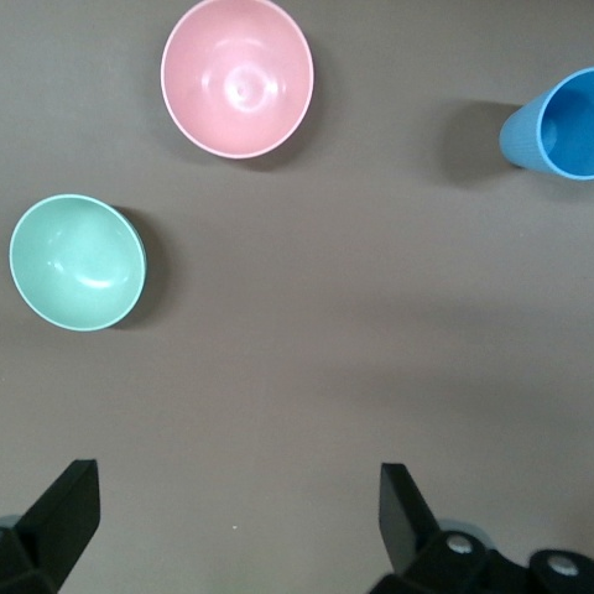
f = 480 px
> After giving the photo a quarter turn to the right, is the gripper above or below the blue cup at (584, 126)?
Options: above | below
above
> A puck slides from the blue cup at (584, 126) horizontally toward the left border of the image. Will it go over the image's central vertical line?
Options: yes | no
yes
